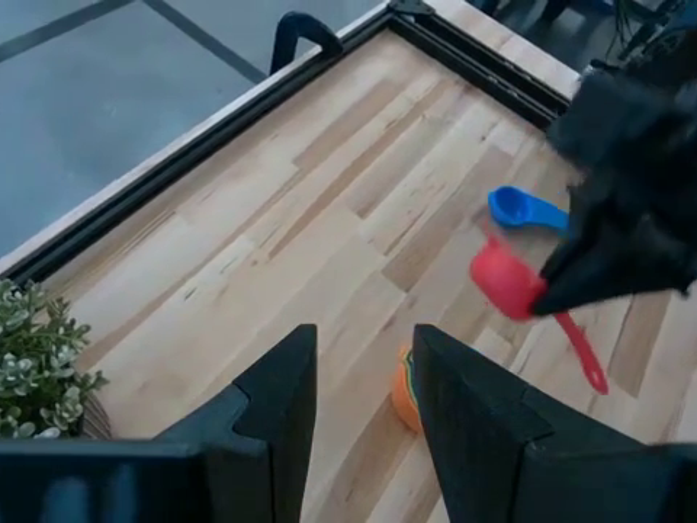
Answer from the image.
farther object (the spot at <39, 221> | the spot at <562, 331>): the spot at <39, 221>
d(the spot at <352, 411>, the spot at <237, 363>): 117 mm
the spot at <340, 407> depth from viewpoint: 440 mm
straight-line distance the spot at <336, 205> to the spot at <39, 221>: 1172 mm
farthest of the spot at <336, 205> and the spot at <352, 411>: the spot at <336, 205>
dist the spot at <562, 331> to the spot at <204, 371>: 396 mm
